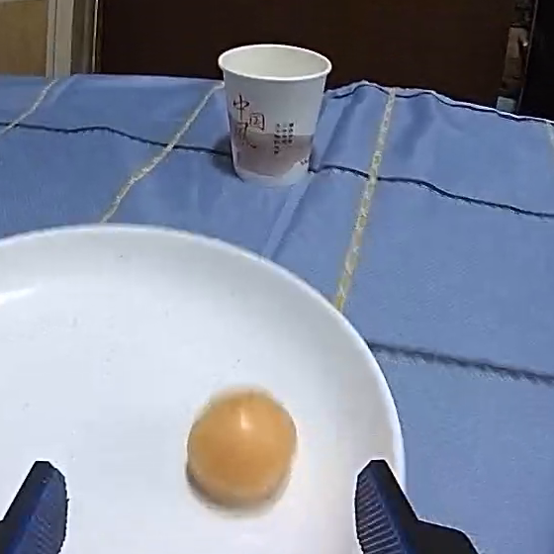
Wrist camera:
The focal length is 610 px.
1. Which is larger in real life: the round pale-orange fruit at (242, 447) or the paper cup?
The paper cup
2. For a robot that picked up the round pale-orange fruit at (242, 447), which way would it carry it to reach the white plate at (112, 277), left or right in the frame?
Left
3. In the picture, would the paper cup be moved right or left to get to the white plate at (112, 277)?
Left
4. The round pale-orange fruit at (242, 447) is staying where it is; to get the paper cup there, must it go farther from the camera or closer to it?
Closer
